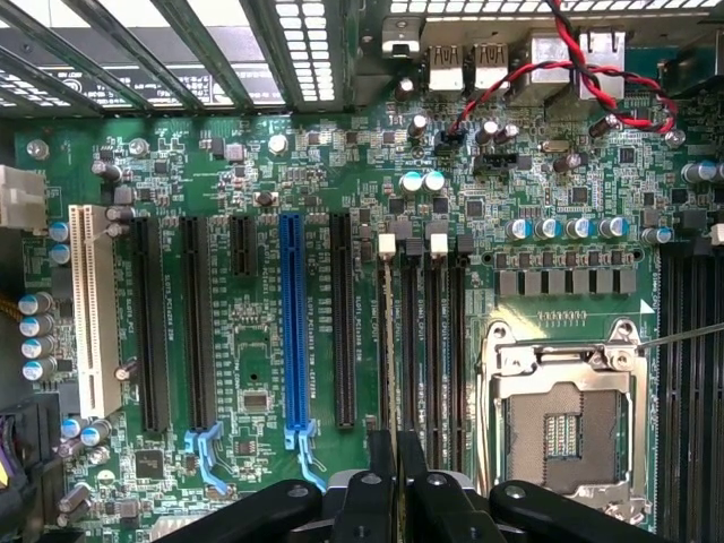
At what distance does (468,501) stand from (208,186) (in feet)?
0.505

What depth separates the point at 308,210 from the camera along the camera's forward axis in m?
0.190

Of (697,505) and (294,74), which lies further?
(697,505)

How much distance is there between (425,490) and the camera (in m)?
0.107

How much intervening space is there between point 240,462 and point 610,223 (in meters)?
0.190

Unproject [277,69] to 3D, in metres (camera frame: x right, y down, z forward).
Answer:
(-0.027, -0.067, 0.143)

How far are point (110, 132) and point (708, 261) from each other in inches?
10.33

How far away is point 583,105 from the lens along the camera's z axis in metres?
0.171

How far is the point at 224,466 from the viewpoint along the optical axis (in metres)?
0.195

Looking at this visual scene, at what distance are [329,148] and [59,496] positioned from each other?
0.189 metres

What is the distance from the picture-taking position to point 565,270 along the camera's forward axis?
19.0cm

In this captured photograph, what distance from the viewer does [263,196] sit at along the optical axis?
0.619ft

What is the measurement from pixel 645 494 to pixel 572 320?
0.086 m

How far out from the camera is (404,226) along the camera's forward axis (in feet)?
0.622

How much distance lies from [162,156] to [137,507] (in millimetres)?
153

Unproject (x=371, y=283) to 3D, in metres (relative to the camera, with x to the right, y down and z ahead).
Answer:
(0.005, 0.003, 0.192)

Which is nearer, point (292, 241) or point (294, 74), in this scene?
point (294, 74)

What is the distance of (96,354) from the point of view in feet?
0.581

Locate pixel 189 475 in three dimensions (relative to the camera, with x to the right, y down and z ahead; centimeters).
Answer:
(-7.6, 8.8, 19.5)

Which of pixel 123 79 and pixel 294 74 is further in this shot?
pixel 123 79

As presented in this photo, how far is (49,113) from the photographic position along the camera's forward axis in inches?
7.05
